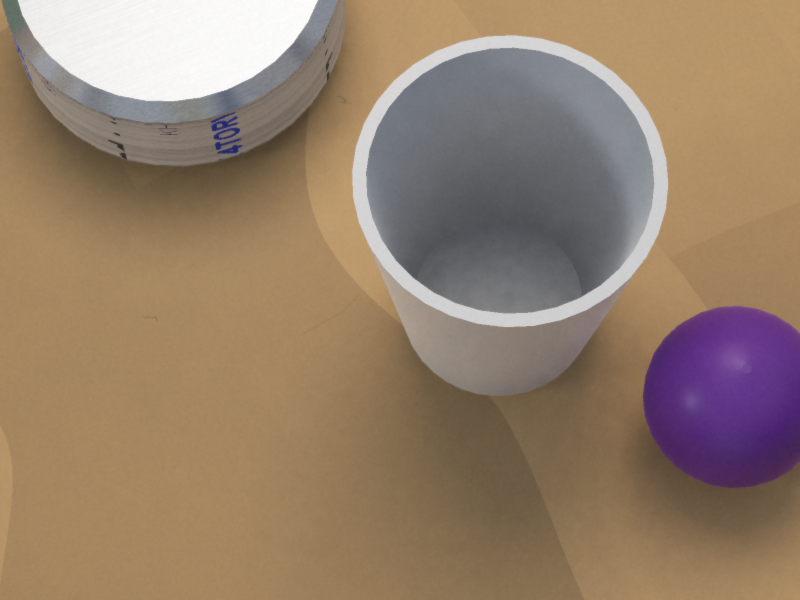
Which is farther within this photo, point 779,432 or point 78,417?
point 78,417

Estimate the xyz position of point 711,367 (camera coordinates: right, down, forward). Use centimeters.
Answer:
(7.1, 1.5, 52.1)

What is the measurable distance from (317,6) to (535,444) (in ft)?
0.392

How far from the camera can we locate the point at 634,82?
591 mm

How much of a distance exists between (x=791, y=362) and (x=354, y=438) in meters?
0.109

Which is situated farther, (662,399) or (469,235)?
(469,235)

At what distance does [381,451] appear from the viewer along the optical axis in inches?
21.96

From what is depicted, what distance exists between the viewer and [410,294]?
0.487m

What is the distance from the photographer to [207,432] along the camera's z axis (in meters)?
0.560

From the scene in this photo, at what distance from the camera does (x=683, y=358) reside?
1.725 ft

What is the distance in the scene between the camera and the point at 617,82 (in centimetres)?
50.1

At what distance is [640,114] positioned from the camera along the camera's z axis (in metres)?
0.499

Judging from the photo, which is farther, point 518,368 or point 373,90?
point 373,90

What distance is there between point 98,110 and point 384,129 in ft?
0.287

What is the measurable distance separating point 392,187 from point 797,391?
10.3cm

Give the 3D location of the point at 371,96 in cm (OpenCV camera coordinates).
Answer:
(-0.7, -5.2, 59.0)

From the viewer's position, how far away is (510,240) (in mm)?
572
